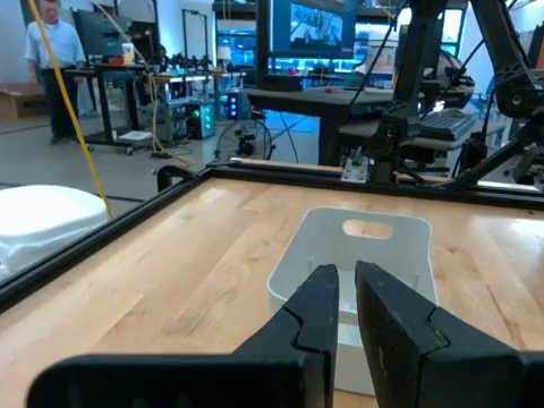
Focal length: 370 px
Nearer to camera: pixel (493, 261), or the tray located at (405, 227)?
the tray located at (405, 227)
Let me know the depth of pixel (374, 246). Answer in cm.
~41.1 centimeters
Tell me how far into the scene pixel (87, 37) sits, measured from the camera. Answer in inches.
~150.8 inches
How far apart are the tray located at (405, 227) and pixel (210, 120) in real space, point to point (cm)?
~443.9 centimeters
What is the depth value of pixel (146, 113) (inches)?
~180.5 inches
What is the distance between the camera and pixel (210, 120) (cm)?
~461.6 centimeters
